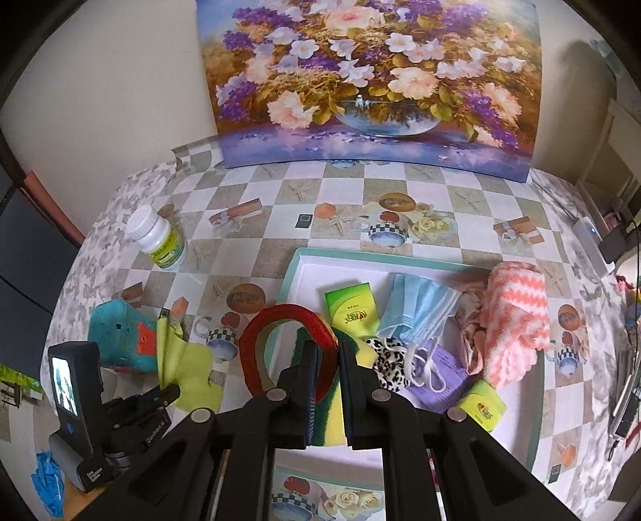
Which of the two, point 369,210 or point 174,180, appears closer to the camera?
point 369,210

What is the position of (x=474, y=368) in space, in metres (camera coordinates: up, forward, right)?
(-0.079, 0.186, 0.137)

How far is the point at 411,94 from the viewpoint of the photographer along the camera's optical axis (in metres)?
0.283

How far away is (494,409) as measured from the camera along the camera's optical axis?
0.164 m

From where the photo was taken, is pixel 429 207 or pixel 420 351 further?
pixel 429 207

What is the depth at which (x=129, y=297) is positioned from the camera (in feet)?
1.053

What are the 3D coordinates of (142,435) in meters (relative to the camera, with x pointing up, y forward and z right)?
(-0.121, 0.125, -0.144)

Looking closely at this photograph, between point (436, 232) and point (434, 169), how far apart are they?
14.5cm

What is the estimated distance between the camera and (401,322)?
19.9 centimetres

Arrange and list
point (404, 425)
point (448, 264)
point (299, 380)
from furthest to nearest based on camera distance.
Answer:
point (448, 264) → point (299, 380) → point (404, 425)

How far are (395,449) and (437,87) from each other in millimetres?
434

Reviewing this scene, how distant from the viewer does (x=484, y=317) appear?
0.659 ft

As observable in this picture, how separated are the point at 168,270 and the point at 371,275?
0.306 meters

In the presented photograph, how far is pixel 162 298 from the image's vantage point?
0.310 metres

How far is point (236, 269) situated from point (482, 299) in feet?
0.984

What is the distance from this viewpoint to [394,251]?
293mm

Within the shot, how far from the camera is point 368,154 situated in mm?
376
